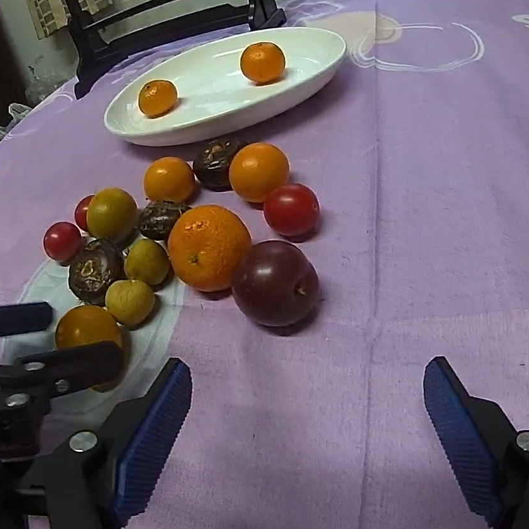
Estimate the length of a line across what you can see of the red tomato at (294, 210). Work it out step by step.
Actual size ≈ 3.0 cm
Edge pixels: (263, 210), (318, 210)
Size in pixels = 318 − 263 = 55 px
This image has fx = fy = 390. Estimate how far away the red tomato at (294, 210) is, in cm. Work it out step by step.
Depth = focal length × actual size ÷ size in pixels = 390 × 3.0 ÷ 55 = 21.3 cm
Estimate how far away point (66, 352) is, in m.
0.133
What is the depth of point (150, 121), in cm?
36.0
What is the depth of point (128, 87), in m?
0.386
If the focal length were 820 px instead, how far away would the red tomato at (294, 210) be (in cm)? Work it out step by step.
Depth = focal length × actual size ÷ size in pixels = 820 × 3.0 ÷ 55 = 44.7 cm
